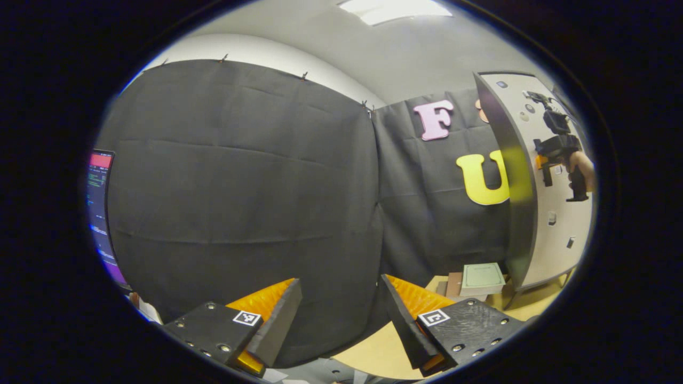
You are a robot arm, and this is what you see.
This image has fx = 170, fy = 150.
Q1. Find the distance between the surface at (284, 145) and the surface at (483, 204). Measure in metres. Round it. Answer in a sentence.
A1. The surface at (483, 204) lies at a distance from the surface at (284, 145) of about 1.07 metres.

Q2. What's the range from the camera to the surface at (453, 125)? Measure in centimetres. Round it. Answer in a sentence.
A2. The surface at (453, 125) sits 85 centimetres from the camera.

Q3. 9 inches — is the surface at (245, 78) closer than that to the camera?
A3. No

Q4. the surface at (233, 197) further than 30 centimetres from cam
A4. Yes

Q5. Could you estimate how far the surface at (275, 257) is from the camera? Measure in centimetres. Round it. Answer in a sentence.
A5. The surface at (275, 257) lies at roughly 57 centimetres from the camera.

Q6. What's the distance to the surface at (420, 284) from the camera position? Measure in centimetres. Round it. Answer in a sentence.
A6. The surface at (420, 284) appears at a camera distance of 85 centimetres.

